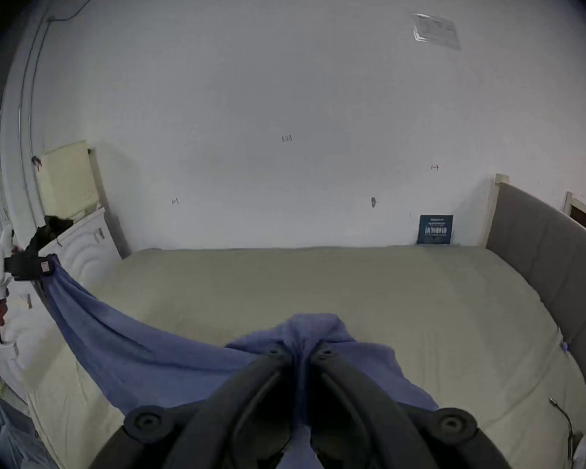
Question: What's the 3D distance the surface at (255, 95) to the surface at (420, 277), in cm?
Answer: 92.2 cm.

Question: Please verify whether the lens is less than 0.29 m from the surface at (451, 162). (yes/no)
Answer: No.

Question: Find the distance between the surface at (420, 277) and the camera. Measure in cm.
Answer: 60.5 cm.

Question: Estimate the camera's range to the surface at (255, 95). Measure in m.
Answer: 0.717 m.

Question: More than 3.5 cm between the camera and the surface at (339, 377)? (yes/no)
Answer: Yes.

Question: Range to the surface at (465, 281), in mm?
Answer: 524 mm.

